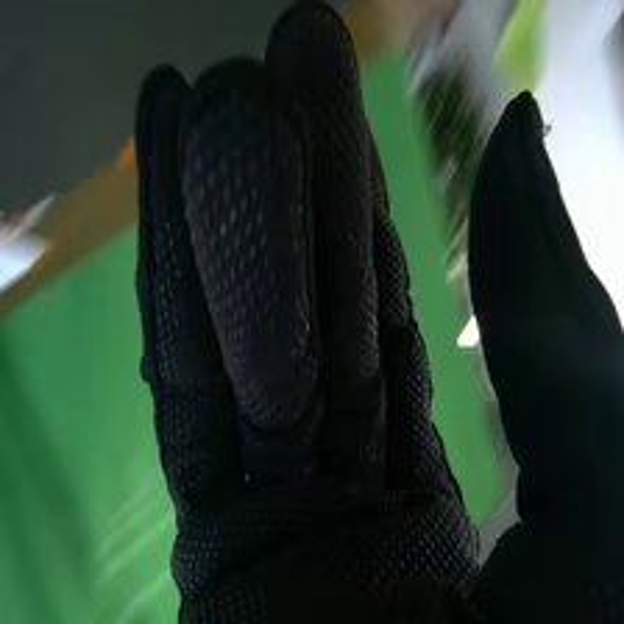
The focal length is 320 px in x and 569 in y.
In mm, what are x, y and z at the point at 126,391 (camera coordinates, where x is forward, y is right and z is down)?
(1188, -716, 174)

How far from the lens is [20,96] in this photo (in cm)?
20.1

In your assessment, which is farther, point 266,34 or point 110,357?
point 110,357

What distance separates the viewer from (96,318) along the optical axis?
46.22 inches

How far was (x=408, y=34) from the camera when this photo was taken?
47.6 cm

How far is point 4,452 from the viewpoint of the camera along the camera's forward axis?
3.653 ft

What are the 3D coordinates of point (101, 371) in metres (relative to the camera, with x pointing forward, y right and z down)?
(1.175, -0.804, 0.131)

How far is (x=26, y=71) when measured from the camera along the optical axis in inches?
7.59

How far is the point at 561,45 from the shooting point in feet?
7.635

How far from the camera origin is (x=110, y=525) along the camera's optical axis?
1171 mm

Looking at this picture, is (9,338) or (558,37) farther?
(558,37)

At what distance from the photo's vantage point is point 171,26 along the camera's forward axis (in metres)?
0.232

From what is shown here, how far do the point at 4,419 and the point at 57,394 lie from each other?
168 mm

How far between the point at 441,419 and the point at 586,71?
2.236 metres

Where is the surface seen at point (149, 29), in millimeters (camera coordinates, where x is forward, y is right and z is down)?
(222, -118, -112)

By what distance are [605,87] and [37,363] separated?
354.6 centimetres

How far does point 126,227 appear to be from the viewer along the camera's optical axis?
40.5cm

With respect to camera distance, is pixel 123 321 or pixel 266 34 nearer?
pixel 266 34

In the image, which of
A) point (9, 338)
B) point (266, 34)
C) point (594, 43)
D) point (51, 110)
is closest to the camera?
point (51, 110)

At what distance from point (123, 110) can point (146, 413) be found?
1105mm

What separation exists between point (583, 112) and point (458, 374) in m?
2.095

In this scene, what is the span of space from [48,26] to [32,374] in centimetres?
131.9

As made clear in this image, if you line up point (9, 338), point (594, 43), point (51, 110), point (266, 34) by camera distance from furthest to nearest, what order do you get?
point (594, 43) → point (9, 338) → point (266, 34) → point (51, 110)
